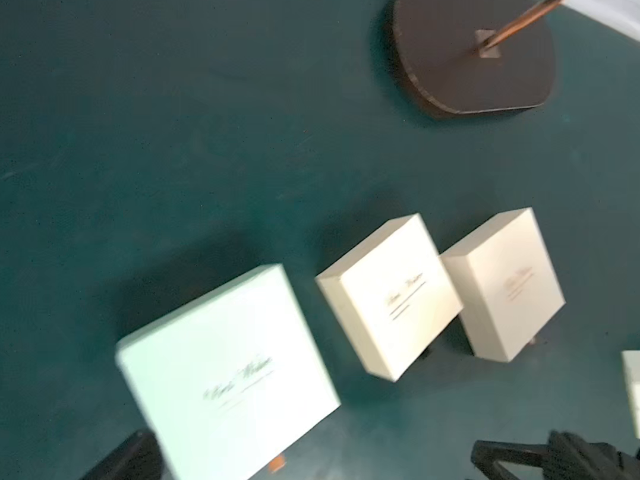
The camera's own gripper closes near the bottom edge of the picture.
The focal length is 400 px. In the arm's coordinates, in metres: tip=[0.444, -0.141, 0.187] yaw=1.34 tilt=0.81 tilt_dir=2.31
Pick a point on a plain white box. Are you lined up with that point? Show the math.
Plain white box: pixel (497, 264)
Going straight down, the gripper lands at: (226, 376)
Error right in the picture ≈ 0.211 m
Error up in the picture ≈ 0.065 m
Picture right, in the arm's axes = (cos(yaw), sin(yaw)) = (cos(1.34), sin(1.34)) = (0.229, 0.973)
Picture up, in the arm's axes = (-sin(yaw), cos(yaw)) = (-0.973, 0.229)
Move = error right × picture right + error up × picture up = 0.211 × (0.229, 0.973) + 0.065 × (-0.973, 0.229) = (-0.015, 0.220) m
Goal = tip + move = (0.444, -0.141) + (-0.015, 0.220) = (0.429, 0.079) m
Length of the move = √((-0.015)² + 0.220²) = 0.221 m
Lined up (within 0.02 m)? 0.221 ≥ 0.02, so no
